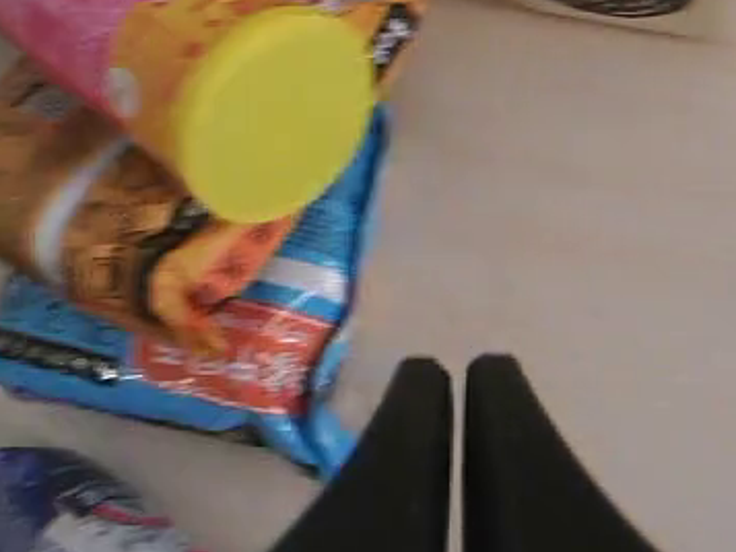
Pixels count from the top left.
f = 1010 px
distance from camera to the orange bag seen at (40, 188)? A rough figure will do. Tell me briefly.
In camera coordinates, the orange bag seen at (40, 188) has a depth of 0.36 m.

distance from camera to the spot at (161, 357)? A rough figure will do. Tell me briefly.
In camera coordinates, the spot at (161, 357) has a depth of 0.38 m.

distance from camera to the pink tube seen at (104, 13)? A rough figure will do. Tell me briefly.
In camera coordinates, the pink tube seen at (104, 13) has a depth of 0.31 m.

distance from camera to the blue bag seen at (258, 345)? A rough figure will do. Tell me briefly.
In camera coordinates, the blue bag seen at (258, 345) has a depth of 0.37 m.

